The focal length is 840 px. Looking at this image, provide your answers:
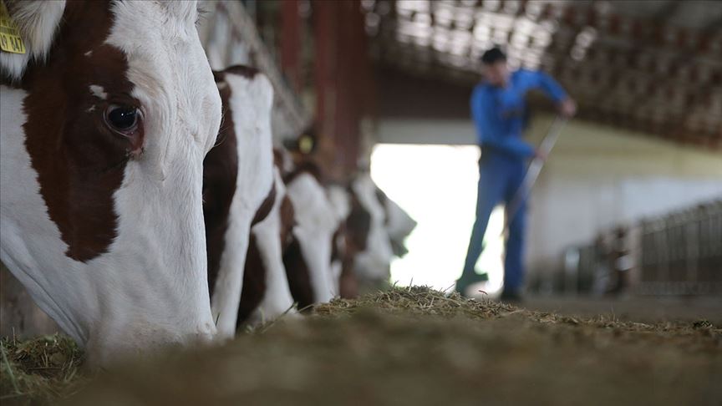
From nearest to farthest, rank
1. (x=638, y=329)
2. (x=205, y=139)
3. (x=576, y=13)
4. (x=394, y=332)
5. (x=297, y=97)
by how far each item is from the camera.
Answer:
(x=394, y=332) < (x=638, y=329) < (x=205, y=139) < (x=297, y=97) < (x=576, y=13)

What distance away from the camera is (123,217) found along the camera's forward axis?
1875mm

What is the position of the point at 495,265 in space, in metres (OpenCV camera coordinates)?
(3.80, 1.75, 23.66)

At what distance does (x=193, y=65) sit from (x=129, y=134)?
0.27 meters

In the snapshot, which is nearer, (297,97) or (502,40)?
(297,97)

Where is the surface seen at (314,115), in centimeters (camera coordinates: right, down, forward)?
(-65, -122, 1174)

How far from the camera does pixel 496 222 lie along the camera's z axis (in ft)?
96.4

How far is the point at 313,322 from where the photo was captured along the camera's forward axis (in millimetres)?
1369

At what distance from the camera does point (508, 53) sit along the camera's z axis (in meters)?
23.9

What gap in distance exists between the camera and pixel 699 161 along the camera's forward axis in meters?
29.5

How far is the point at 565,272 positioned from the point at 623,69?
643 cm

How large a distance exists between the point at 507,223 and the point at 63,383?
19.9 feet

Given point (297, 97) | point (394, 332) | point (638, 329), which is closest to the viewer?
point (394, 332)

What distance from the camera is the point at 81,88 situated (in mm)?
1890

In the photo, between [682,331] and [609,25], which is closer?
[682,331]

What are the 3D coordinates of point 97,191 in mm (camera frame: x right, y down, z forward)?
(-587, -25, 1872)

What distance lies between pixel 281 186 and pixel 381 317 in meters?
2.53

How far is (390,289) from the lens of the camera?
1995mm

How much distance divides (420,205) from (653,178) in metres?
8.16

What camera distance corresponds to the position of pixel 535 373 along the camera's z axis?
0.99 metres

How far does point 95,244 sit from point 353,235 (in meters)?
7.30

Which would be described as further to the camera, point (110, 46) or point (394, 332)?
point (110, 46)

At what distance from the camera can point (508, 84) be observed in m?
7.37
